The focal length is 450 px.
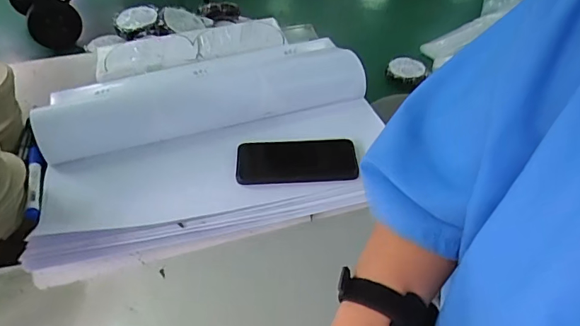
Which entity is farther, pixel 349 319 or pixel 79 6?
pixel 79 6

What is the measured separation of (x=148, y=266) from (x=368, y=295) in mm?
277

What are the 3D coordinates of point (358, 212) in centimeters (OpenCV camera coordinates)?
(8.6, 6.2, 55.8)

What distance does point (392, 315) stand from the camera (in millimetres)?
336

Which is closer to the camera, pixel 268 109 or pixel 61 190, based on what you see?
pixel 61 190

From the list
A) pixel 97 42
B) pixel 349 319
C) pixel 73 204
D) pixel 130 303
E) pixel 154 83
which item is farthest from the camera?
pixel 97 42

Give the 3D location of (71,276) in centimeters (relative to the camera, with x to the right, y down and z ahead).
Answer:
(-24.3, 12.6, 50.1)

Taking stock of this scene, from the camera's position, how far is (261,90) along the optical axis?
711mm

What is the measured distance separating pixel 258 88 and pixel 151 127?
17.6 centimetres

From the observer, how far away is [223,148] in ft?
2.166

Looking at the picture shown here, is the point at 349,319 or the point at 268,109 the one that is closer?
the point at 349,319

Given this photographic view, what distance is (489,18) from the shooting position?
2.505 meters

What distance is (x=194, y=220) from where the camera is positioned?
54.0 cm

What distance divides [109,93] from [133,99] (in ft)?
0.145

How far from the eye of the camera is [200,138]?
679mm

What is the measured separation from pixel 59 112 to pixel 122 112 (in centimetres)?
8.4

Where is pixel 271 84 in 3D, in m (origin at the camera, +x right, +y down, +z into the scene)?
(-0.030, -0.125, 0.711)

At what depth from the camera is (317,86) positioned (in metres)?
0.720

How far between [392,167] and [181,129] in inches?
16.53

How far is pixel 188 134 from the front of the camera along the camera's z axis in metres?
0.683

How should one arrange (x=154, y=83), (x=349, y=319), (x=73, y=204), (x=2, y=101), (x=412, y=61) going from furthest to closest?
(x=412, y=61) → (x=154, y=83) → (x=2, y=101) → (x=73, y=204) → (x=349, y=319)

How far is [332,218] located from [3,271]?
0.378 metres

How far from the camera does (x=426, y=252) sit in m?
0.354
